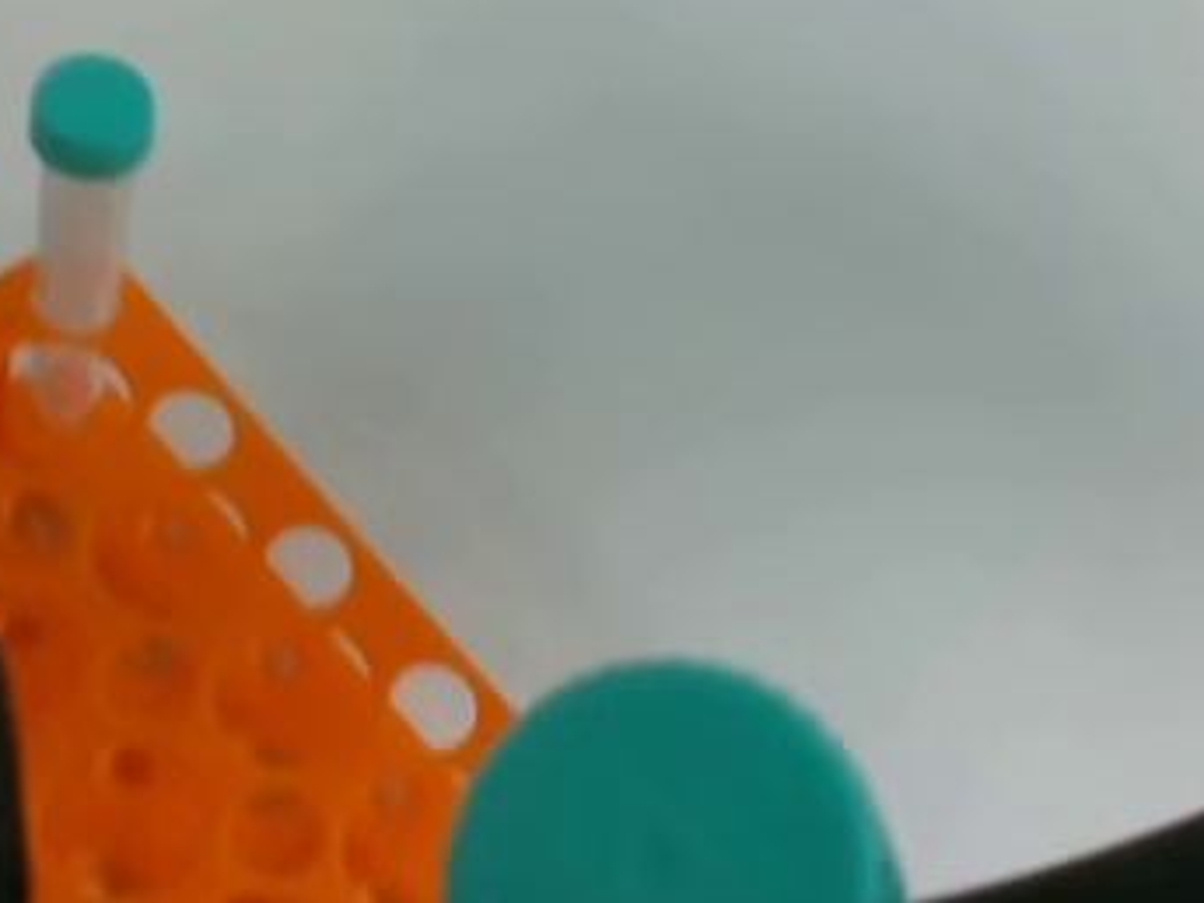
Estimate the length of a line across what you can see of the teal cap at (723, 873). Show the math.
True size ≈ 1.8 cm
Opposite edges: (449, 873), (894, 873)
Size in pixels = 894 - 449 = 445 px
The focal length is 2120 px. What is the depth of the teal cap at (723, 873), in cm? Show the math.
Distance from the camera = focal length * true size / size in pixels = 2120 * 1.8 / 445 = 8.6 cm
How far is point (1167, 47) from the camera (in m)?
0.557
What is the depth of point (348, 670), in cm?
38.4
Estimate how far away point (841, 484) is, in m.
0.464
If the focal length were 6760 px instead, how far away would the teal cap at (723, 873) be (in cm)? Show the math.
Distance from the camera = focal length * true size / size in pixels = 6760 * 1.8 / 445 = 27.3 cm
